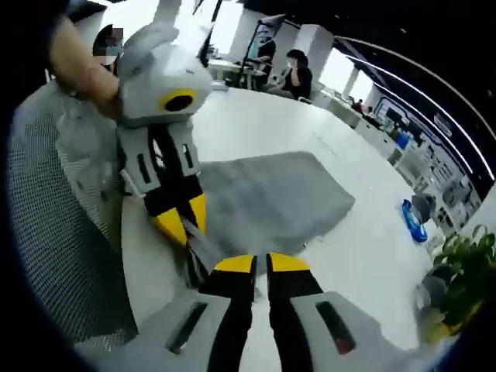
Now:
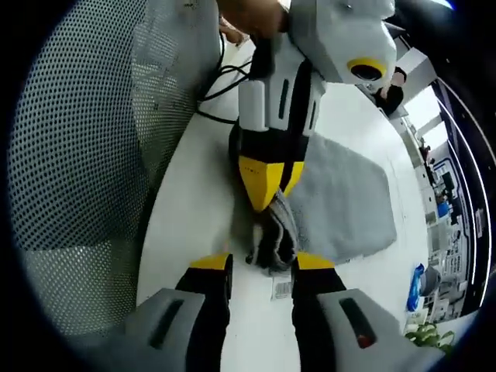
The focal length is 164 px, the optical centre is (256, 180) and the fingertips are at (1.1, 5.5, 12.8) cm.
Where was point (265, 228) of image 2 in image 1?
[188, 260]
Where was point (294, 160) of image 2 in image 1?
[188, 199]
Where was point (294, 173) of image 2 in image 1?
[196, 208]
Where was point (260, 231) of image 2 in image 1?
[187, 264]
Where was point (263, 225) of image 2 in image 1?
[187, 259]
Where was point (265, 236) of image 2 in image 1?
[190, 266]
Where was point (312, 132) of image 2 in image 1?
[203, 165]
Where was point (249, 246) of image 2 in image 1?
[185, 277]
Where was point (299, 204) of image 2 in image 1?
[221, 227]
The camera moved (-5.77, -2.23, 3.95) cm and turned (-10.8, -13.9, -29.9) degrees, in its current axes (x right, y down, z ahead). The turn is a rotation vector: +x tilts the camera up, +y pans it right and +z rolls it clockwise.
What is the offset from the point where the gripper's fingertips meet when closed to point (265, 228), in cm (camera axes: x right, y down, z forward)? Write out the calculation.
Match in image 1: (188, 260)
Lens distortion: too large to triangulate
Depth ≈ 14.0 cm
Right of the camera = (x - centre x) * depth / focal length = (265 - 256) * 14.0 / 164 = 0.8 cm
Down from the camera = (y - centre y) * depth / focal length = (228 - 180) * 14.0 / 164 = 4.1 cm
Offset = (right, down, depth) - fingertips = (0.8, 4.1, 14.0) - (1.1, 5.5, 12.8) = (-0.3, -1.4, 1.2) cm
Between the fingers? maybe
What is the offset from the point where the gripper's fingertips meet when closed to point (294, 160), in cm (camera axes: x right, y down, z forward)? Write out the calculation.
Match in image 1: (188, 199)
Lens distortion: too large to triangulate
Depth ≈ 13.3 cm
Right of the camera = (x - centre x) * depth / focal length = (294 - 256) * 13.3 / 164 = 3.1 cm
Down from the camera = (y - centre y) * depth / focal length = (160 - 180) * 13.3 / 164 = -1.6 cm
Offset = (right, down, depth) - fingertips = (3.1, -1.6, 13.3) - (1.1, 5.5, 12.8) = (2.0, -7.1, 0.5) cm
Between the fingers? no
